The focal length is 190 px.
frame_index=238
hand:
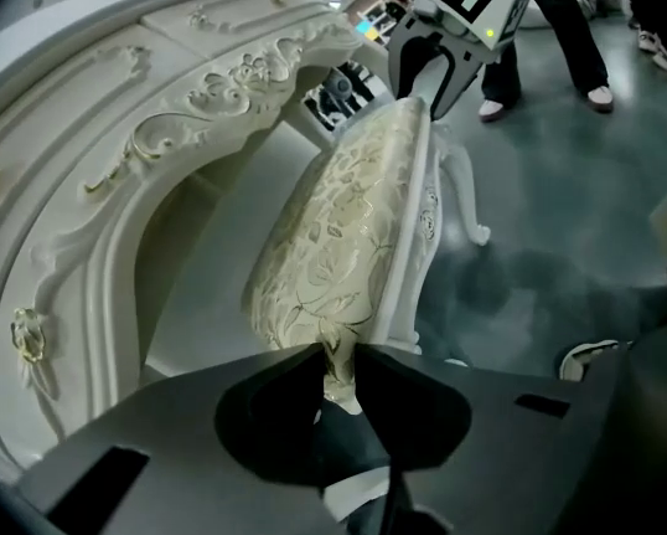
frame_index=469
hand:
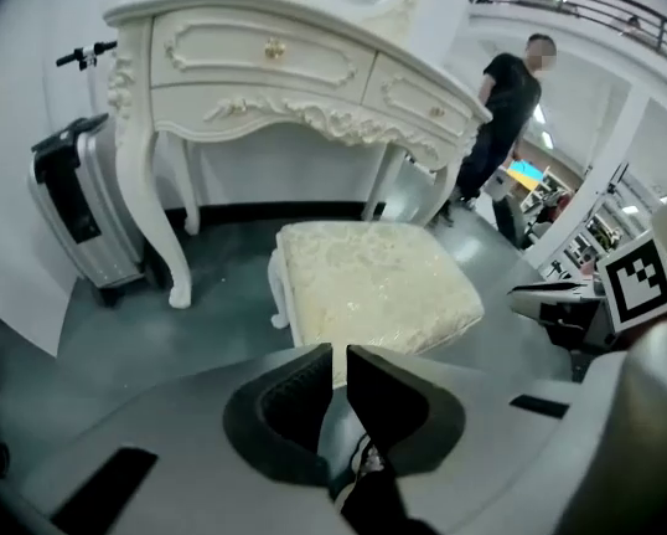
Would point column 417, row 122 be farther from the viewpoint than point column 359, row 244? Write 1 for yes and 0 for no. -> 1
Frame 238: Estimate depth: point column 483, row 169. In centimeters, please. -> 48.1 cm
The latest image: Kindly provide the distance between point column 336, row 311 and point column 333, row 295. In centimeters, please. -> 2.2 cm
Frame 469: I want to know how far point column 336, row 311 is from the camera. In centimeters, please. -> 22.8 cm
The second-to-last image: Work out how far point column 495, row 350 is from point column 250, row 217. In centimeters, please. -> 72.2 cm
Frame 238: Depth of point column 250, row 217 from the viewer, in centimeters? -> 52.5 cm
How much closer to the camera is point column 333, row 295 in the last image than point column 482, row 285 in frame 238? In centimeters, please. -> 15.8 cm
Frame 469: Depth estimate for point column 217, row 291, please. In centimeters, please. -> 61.9 cm
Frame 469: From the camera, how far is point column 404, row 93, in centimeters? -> 29.5 cm
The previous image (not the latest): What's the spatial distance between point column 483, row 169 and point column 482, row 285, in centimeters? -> 41.0 cm
